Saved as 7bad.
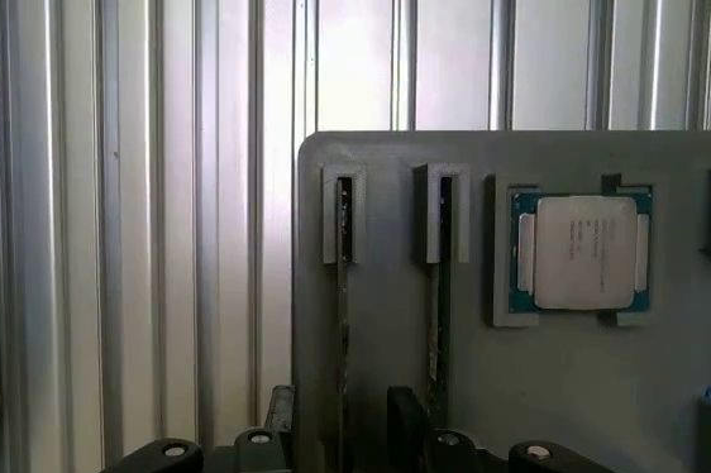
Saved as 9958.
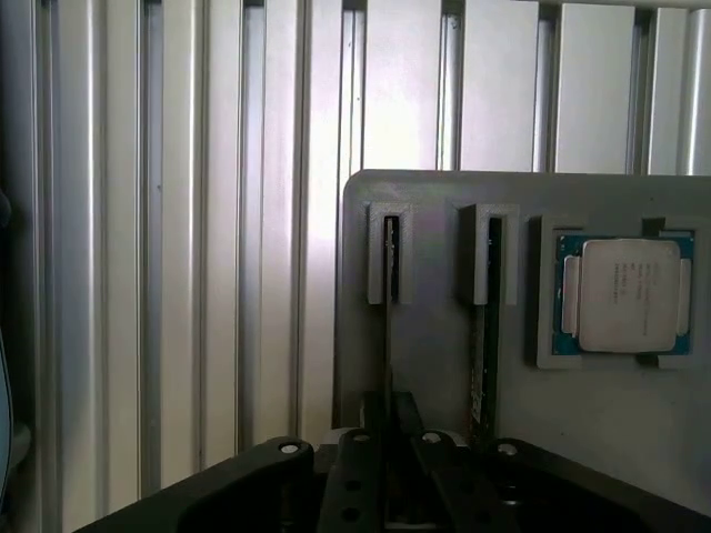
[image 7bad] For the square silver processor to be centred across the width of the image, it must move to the left.
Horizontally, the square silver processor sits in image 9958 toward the right.
